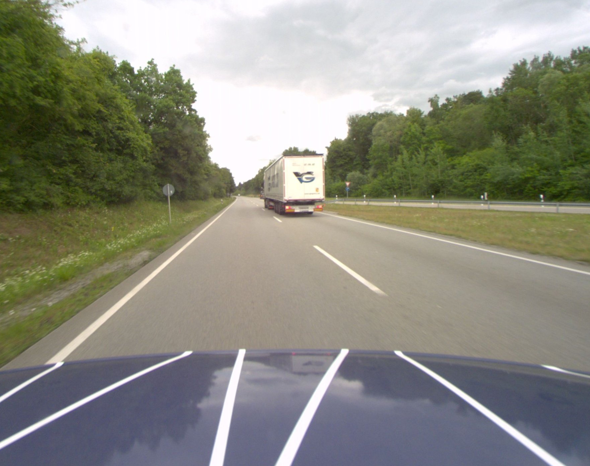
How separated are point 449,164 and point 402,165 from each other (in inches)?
337

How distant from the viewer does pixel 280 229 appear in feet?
46.4

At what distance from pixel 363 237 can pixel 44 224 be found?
1126cm

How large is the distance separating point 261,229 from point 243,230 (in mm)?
820

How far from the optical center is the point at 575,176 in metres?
36.3

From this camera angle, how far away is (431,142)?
65206mm

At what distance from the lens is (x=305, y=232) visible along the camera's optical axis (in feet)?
42.1

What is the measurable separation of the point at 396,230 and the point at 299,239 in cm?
482

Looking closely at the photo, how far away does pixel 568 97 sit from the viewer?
1631 inches

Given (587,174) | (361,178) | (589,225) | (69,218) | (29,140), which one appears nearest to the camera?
(69,218)

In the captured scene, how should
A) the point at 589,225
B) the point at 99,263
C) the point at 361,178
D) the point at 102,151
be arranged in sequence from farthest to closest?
the point at 361,178, the point at 589,225, the point at 102,151, the point at 99,263

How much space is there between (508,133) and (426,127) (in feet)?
71.4

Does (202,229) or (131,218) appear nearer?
(202,229)

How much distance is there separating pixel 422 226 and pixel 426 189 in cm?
4430

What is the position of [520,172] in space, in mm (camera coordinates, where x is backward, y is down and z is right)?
(-41551, -7657, 26585)

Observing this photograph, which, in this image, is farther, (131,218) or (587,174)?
(587,174)

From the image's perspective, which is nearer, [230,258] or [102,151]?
[230,258]

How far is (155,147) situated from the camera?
2250 cm

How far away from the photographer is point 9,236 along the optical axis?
737 cm

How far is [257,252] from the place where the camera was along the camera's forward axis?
8.66 m

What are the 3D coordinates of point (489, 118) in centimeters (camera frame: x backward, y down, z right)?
(-5062, -1781, 2890)

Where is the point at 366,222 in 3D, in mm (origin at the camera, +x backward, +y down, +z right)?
(-17039, -629, 3563)

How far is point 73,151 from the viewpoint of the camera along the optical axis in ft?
39.4
